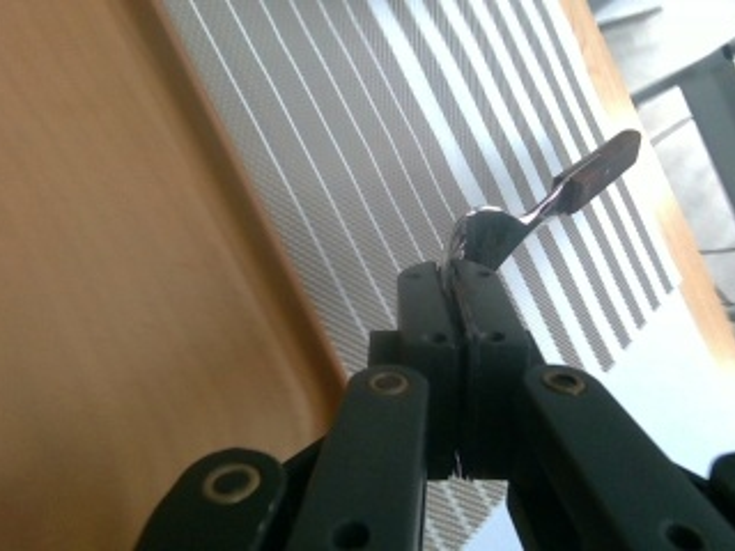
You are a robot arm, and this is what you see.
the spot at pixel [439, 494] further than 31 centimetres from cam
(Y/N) N
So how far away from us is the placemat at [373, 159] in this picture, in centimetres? Its depth is about 18.6 centimetres.
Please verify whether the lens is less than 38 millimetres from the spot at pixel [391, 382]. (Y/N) N
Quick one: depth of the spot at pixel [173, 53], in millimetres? 145 millimetres, roughly.
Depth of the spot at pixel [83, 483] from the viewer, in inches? 4.6 inches from the camera.
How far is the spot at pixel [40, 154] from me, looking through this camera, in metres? It's 0.126 metres away.
